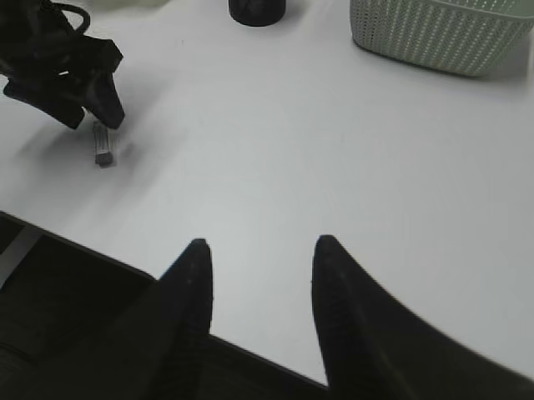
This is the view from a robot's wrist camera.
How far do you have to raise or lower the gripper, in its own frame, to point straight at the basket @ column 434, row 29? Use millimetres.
The basket @ column 434, row 29 is 43 mm up.
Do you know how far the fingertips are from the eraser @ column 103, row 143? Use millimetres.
318 mm away.
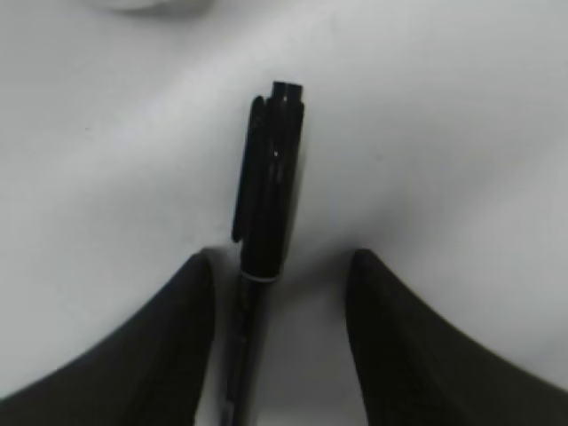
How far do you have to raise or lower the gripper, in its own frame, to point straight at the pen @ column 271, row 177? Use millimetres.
The pen @ column 271, row 177 is 36 mm up.
